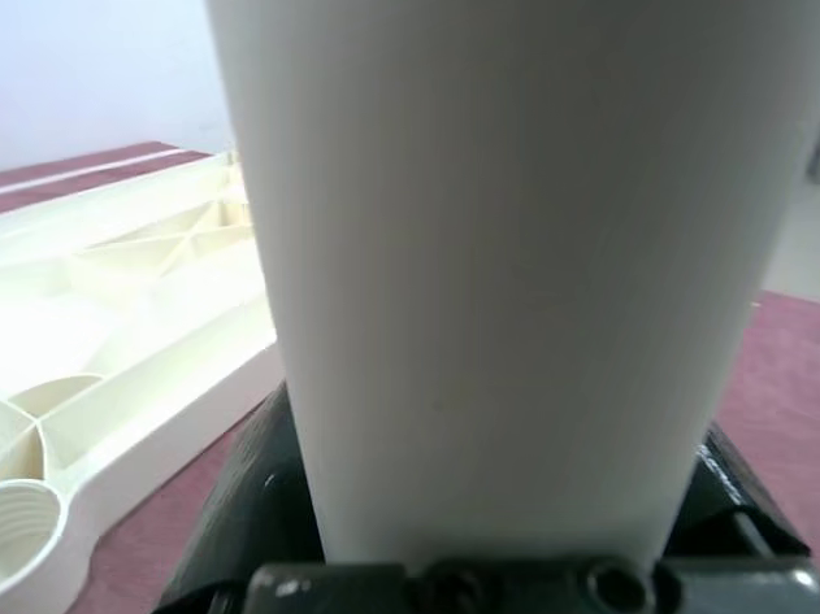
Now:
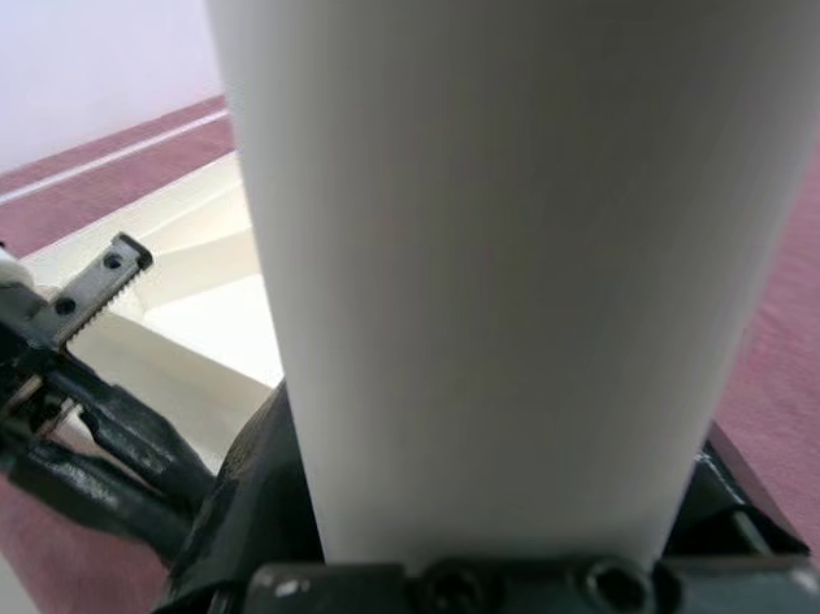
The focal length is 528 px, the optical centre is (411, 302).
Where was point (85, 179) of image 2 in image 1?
out of view
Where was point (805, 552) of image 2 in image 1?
on the gripper
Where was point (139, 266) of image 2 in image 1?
out of view
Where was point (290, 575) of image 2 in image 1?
on the gripper
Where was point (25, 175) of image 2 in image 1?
out of view
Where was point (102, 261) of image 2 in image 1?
out of view
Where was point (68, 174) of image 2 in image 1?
out of view
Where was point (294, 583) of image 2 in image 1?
on the gripper
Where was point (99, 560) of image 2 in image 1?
out of view
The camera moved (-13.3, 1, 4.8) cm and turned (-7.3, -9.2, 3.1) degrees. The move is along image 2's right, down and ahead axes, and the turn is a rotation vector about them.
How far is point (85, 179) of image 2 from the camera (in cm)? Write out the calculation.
Match in image 1: out of view, so can't triangulate
Depth ≈ 51.9 cm
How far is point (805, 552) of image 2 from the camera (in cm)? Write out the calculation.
Match in image 1: it moves with the camera, so can't triangulate
Depth ≈ 6.2 cm
